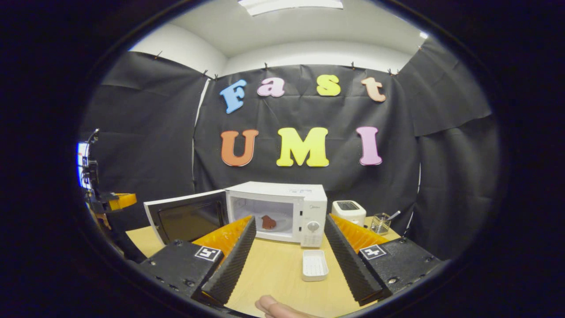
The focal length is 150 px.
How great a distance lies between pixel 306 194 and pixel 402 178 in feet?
2.646

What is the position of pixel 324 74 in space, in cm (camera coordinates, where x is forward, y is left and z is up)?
(97.2, -35.2, 86.0)

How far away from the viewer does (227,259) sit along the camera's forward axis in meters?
0.066

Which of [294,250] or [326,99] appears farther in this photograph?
[326,99]

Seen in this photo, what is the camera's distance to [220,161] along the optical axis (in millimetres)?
1040

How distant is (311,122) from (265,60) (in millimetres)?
1033

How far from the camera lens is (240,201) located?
0.674 m

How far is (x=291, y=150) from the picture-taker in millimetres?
977

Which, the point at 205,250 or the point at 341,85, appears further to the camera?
the point at 341,85

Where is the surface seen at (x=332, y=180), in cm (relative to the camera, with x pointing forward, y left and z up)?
(89.9, -32.5, -14.2)

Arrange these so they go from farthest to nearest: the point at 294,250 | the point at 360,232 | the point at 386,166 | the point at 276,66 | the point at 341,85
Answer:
the point at 276,66 > the point at 341,85 > the point at 386,166 > the point at 294,250 > the point at 360,232

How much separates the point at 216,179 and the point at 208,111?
72.1 centimetres

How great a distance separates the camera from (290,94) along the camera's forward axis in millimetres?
1009

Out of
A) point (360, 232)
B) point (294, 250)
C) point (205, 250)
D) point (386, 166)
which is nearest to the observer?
point (205, 250)

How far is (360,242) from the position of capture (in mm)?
81

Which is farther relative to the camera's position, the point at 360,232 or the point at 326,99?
the point at 326,99

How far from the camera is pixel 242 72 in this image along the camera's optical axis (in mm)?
1098

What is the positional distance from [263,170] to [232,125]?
1.591 ft

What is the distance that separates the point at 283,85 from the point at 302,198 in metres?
1.025

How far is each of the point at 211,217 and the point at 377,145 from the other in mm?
1079

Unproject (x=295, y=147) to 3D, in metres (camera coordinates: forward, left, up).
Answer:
(0.973, -0.079, 0.117)

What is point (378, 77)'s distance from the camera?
0.838 m

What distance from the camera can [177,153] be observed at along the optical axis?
34.40 inches
